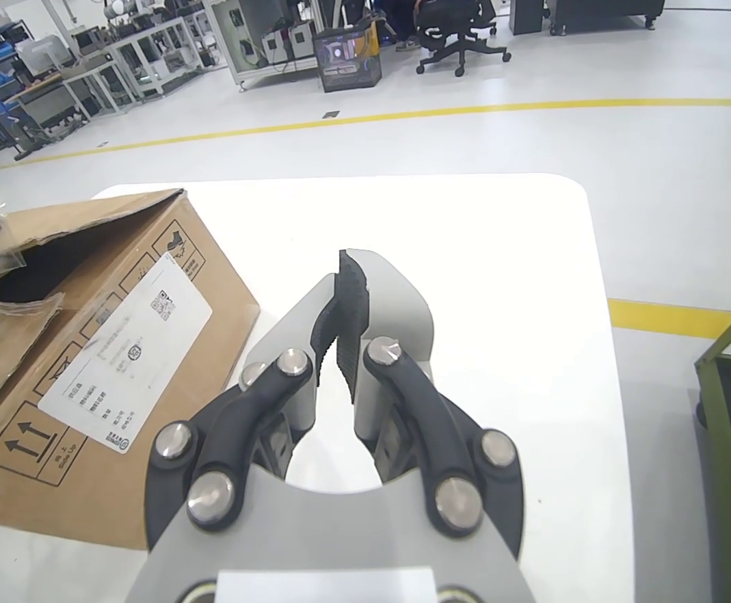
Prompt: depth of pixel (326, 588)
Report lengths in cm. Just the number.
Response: 5.2

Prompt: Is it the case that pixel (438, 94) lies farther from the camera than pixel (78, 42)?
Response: no

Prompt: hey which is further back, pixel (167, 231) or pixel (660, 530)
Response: pixel (660, 530)

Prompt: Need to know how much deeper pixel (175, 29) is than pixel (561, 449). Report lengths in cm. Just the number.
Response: 361.9

